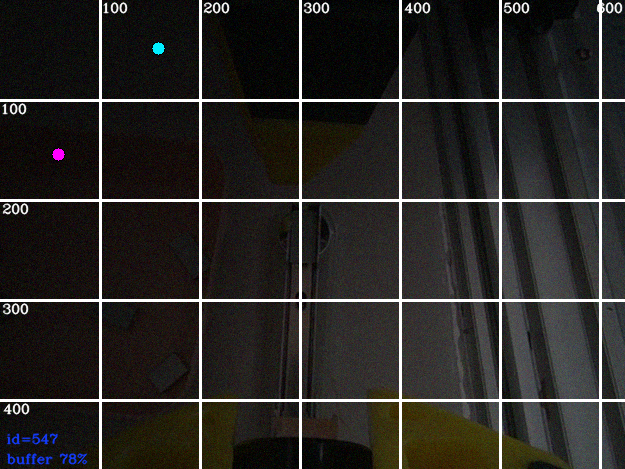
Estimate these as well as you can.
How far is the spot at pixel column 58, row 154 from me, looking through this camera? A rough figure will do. 25 cm.
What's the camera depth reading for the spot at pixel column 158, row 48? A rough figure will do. 30 cm.
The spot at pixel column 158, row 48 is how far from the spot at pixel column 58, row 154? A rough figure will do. 10 cm.
